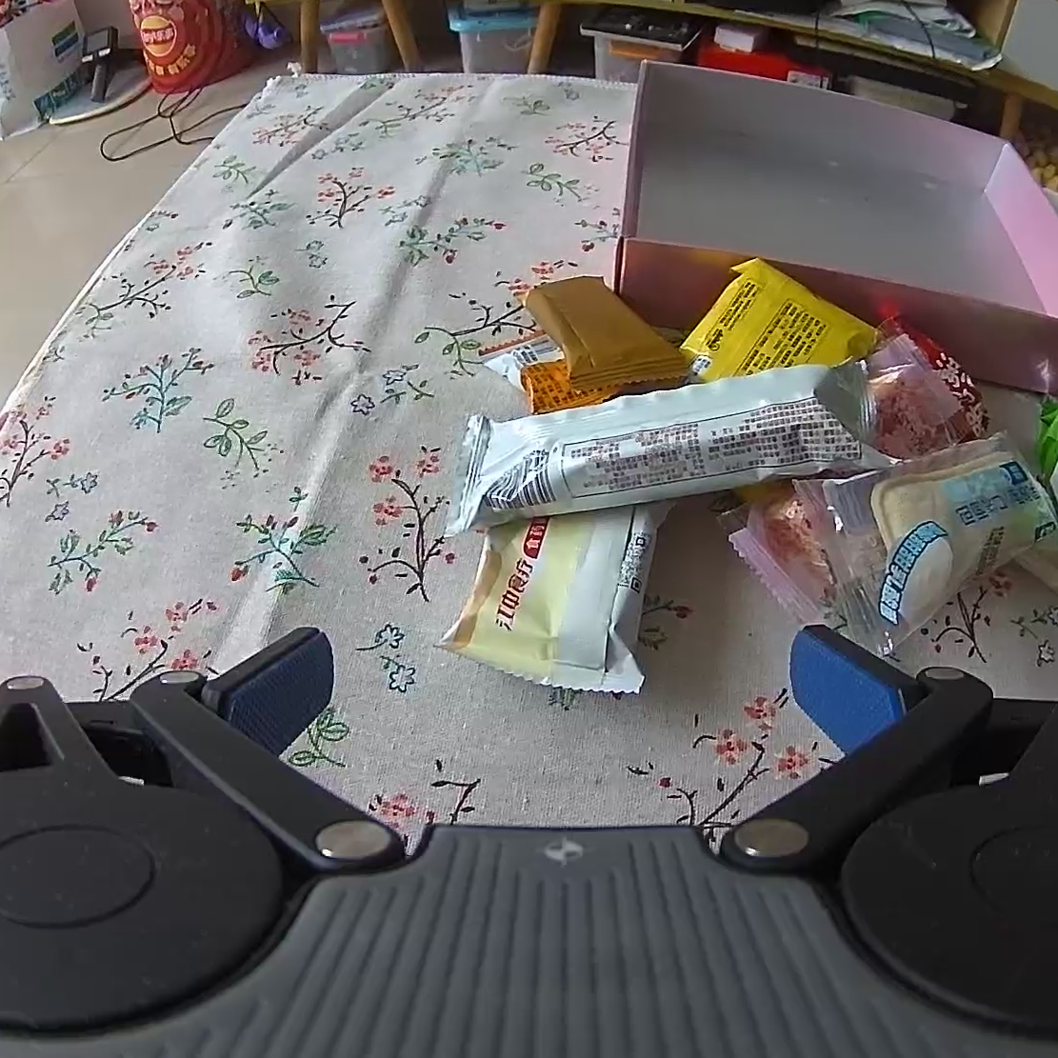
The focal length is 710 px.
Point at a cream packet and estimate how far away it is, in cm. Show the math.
Location: (556, 600)
Edges: (475, 576), (642, 600)
Size in pixels = √((642 − 475)² + (600 − 576)²) = 169 px
Physical size ≈ 5.1 cm
Depth = focal length × physical size ÷ size in pixels = 710 × 5.1 ÷ 169 = 21.4 cm
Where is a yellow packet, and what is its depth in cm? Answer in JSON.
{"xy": [775, 325], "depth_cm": 23.8}
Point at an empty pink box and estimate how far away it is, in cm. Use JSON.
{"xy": [842, 182], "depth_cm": 38.2}
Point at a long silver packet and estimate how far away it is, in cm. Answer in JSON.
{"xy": [663, 449], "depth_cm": 20.4}
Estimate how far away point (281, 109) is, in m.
0.422
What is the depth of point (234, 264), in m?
0.321
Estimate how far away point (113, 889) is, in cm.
4.5
